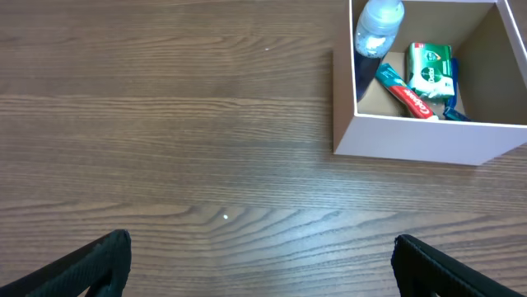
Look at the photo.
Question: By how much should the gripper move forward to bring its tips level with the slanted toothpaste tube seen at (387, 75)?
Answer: 32.4 cm

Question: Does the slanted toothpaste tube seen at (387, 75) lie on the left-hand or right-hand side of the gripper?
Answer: Right

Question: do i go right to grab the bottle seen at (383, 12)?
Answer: Yes

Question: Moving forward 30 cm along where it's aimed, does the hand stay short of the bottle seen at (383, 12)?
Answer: No

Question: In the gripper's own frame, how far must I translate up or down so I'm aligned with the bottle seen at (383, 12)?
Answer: 7.8 cm up

